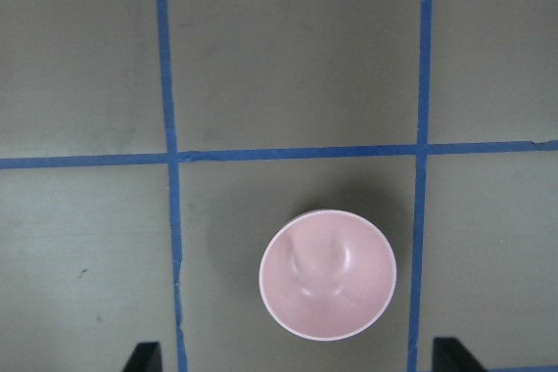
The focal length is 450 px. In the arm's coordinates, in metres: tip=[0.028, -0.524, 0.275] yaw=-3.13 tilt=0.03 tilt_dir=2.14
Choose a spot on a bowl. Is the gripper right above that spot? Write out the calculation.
Bowl: pixel (327, 272)
Going straight down, the gripper lands at: (271, 209)
Gap right in the picture ≈ 0.053 m
Gap up in the picture ≈ -0.065 m
Picture right, in the arm's axes = (cos(yaw), sin(yaw)) = (cos(-3.13), sin(-3.13)) = (-1.000, -0.012)
Picture up, in the arm's axes = (-sin(yaw), cos(yaw)) = (0.012, -1.000)
Move = gap right · picture right + gap up · picture up = 0.053 · (-1.000, -0.012) + (-0.065) · (0.012, -1.000) = (-0.054, 0.064) m
New position = tip + move = (0.028, -0.524) + (-0.054, 0.064) = (-0.026, -0.460) m
Length of the move = √((-0.054)² + 0.064²) = 0.084 m
Lined up (within 0.02 m)? 0.084 ≥ 0.02, so no
